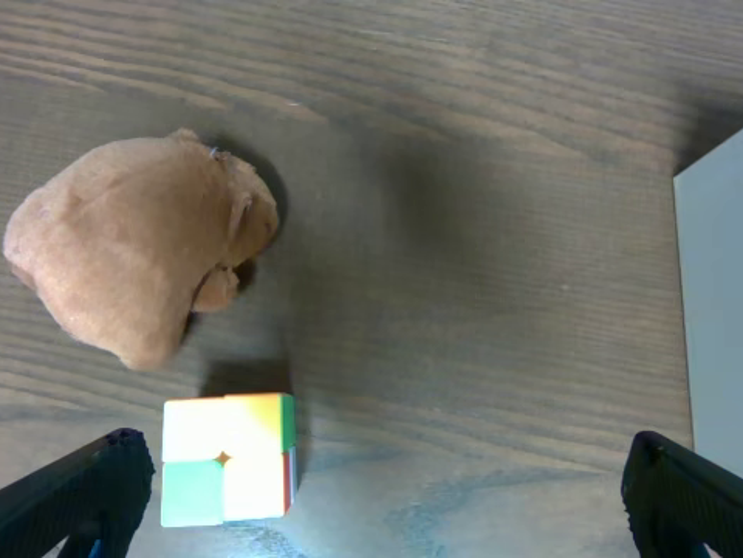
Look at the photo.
- If you crop this photo from the bottom edge upward, is the small coloured puzzle cube near 229,451 the last of the two to be cut away, compared with the brown plush toy?
A) yes
B) no
- B
- To close the horizontal gap between the brown plush toy and the gripper by moving only the gripper, should it be shifted right or left?
A) right
B) left
- B
- For someone behind the camera facing the same way, is the small coloured puzzle cube near 229,451 on their left-hand side?
A) yes
B) no
- A
